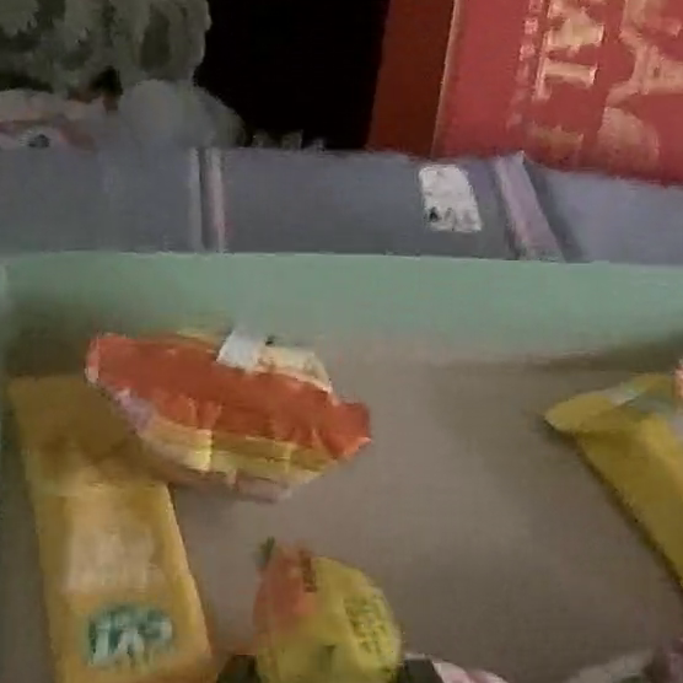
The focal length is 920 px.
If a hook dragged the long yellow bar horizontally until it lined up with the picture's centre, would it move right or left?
right
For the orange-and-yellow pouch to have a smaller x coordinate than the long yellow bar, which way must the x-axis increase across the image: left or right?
left
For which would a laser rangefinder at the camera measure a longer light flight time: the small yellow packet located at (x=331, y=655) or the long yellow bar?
the long yellow bar
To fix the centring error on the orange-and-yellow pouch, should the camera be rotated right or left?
left
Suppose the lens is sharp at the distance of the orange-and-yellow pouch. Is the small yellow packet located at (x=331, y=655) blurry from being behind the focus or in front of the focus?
in front of the focus
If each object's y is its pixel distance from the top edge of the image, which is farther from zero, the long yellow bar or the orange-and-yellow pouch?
the long yellow bar
